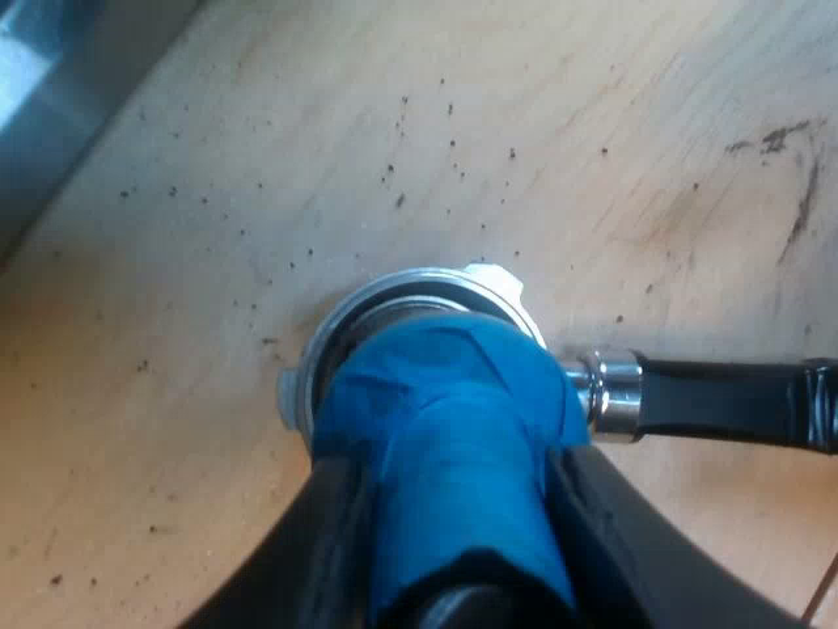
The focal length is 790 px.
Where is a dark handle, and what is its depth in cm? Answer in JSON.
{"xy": [781, 405], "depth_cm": 22.0}
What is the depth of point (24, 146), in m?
0.16
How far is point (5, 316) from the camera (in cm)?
19.6
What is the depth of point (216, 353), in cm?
20.8
